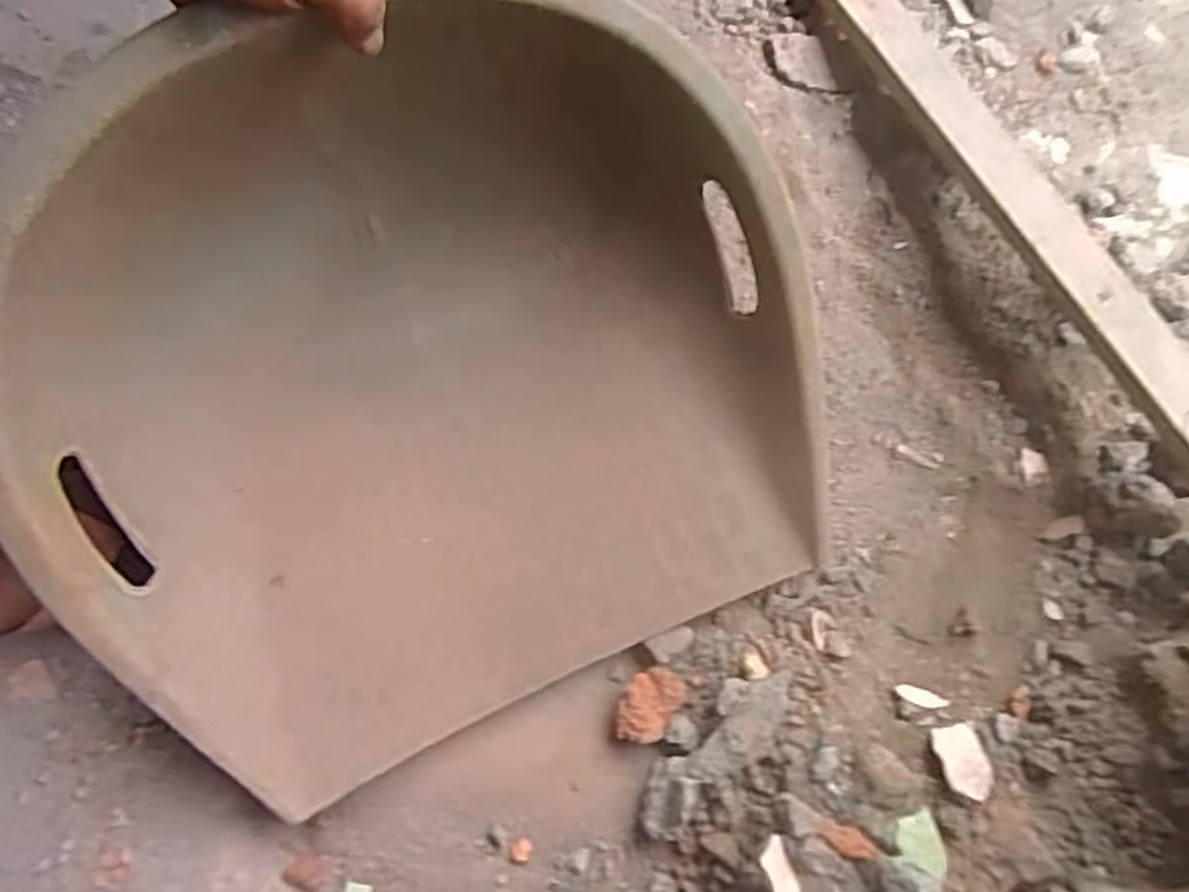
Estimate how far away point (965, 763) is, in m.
0.477
